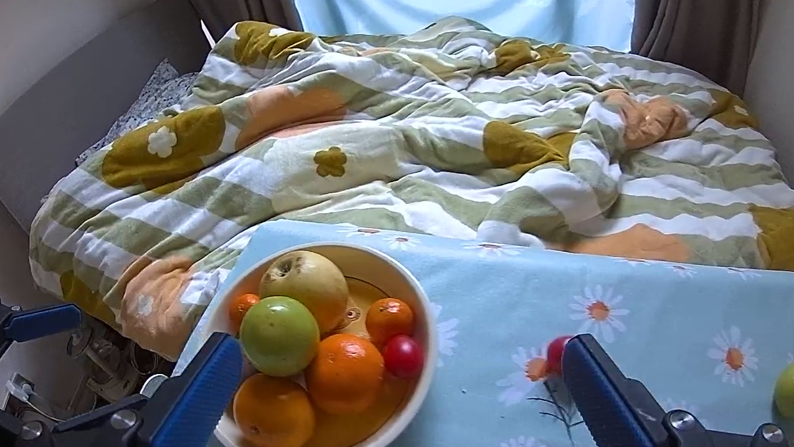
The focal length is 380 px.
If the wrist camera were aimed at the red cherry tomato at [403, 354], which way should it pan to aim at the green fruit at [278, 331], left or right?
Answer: left
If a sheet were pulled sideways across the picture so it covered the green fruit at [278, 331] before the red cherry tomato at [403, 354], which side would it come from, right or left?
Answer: left
